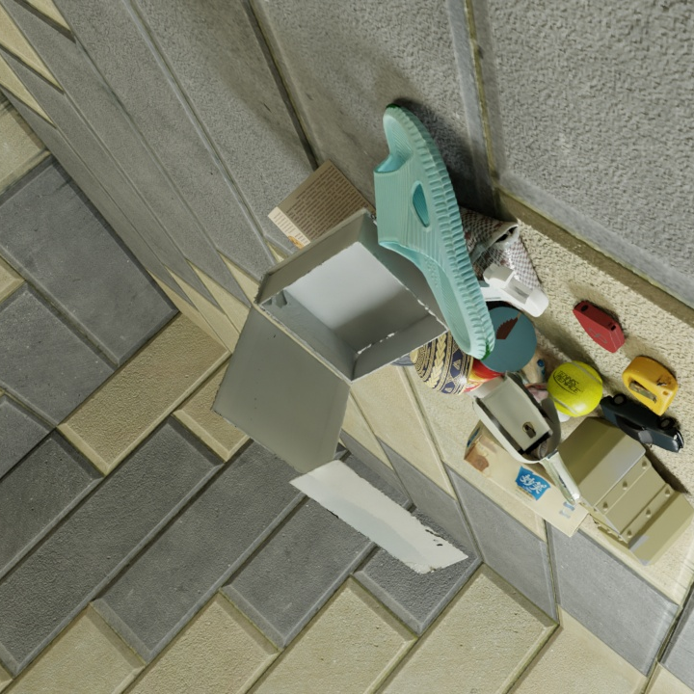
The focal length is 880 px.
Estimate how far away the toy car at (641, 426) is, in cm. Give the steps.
Opposite edges: (600, 403), (683, 442)
Actual size across the line of sight ≈ 10.9 cm
Apparent size = √((683 - 600)² + (442 - 403)²) = 92 px
Depth = focal length · actual size / apparent size = 880 · 10.9 / 92 = 104.3 cm
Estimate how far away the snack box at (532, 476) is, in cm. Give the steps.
Opposite edges: (468, 438), (582, 523)
Actual size across the line of sight ≈ 22.6 cm
Apparent size = √((582 - 468)² + (523 - 438)²) = 142 px
Depth = focal length · actual size / apparent size = 880 · 22.6 / 142 = 140.1 cm
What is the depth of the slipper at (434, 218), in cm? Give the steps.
Opposite edges: (397, 106), (469, 355)
Actual size across the line of sight ≈ 26.5 cm
Apparent size = √((469 - 397)² + (355 - 106)²) = 259 px
Depth = focal length · actual size / apparent size = 880 · 26.5 / 259 = 90.0 cm
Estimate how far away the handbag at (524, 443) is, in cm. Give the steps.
Opposite edges: (478, 391), (580, 500)
Actual size across the line of sight ≈ 18.0 cm
Apparent size = √((580 - 478)² + (500 - 391)²) = 149 px
Depth = focal length · actual size / apparent size = 880 · 18.0 / 149 = 106.3 cm
